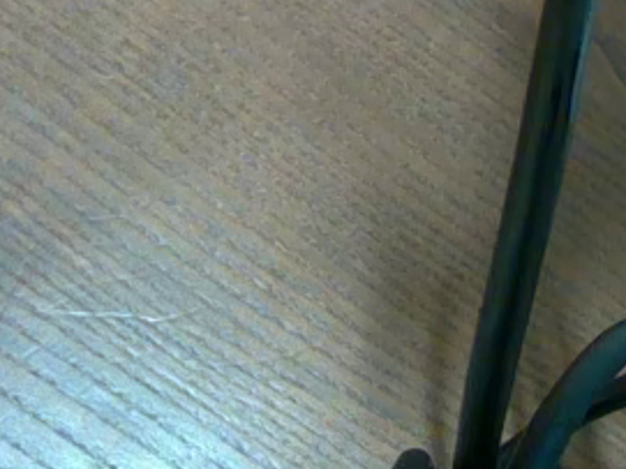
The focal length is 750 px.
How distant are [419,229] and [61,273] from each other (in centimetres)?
8.2

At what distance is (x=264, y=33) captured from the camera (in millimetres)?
191

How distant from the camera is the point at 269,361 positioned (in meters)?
0.18

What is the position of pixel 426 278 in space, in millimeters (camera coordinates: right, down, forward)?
(28, 11, 185)

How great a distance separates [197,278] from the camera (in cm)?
18.5

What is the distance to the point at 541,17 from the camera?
7.55 inches

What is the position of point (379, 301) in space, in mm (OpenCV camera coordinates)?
(17, 16, 184)

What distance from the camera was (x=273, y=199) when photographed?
0.613ft

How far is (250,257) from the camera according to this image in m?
0.18

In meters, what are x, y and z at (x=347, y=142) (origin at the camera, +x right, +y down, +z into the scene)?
(0.009, -0.023, 0.188)

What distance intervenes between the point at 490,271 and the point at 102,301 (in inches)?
3.54

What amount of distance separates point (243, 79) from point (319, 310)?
5.9 cm

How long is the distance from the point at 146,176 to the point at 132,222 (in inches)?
0.44

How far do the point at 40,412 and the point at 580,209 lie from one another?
13.6 cm

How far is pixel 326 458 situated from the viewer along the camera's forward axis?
0.592 feet

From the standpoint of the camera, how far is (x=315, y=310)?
0.18 meters

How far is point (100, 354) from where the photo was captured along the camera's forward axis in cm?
18.3
